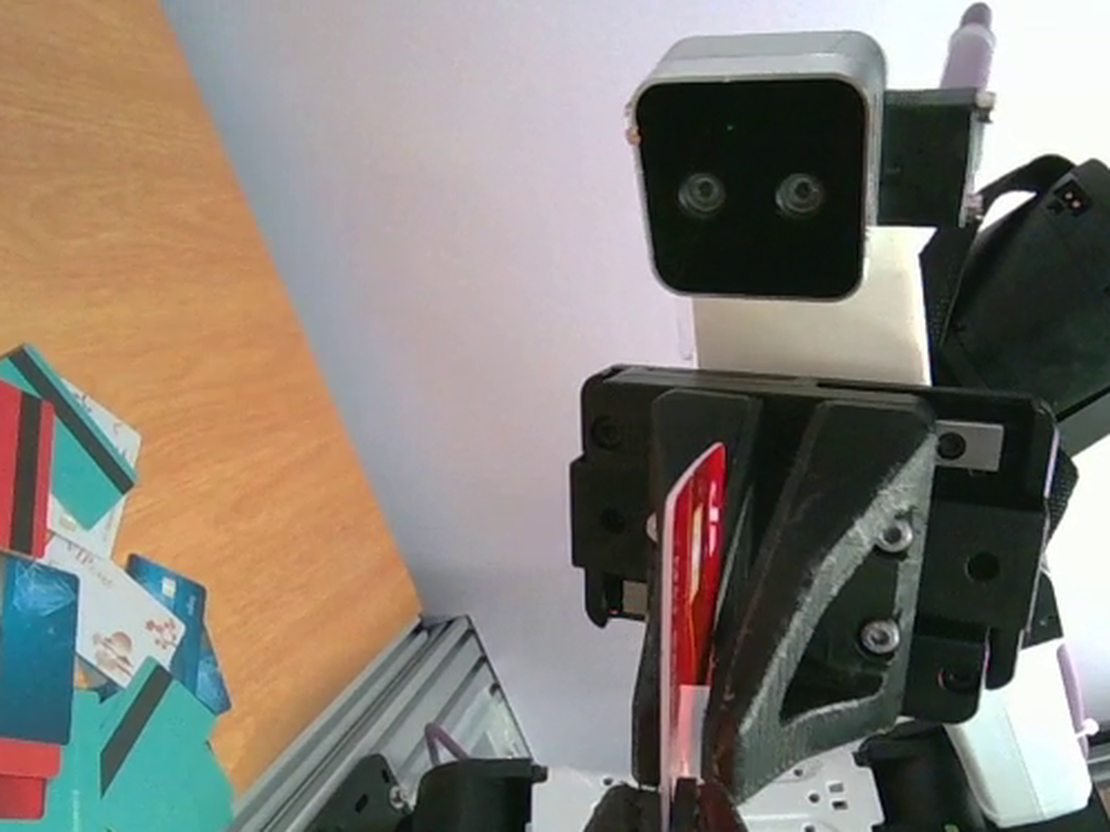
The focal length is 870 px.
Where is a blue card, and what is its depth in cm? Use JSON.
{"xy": [14, 641], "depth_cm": 38.1}
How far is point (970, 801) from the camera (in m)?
0.469
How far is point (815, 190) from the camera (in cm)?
15.3
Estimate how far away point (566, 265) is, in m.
0.689
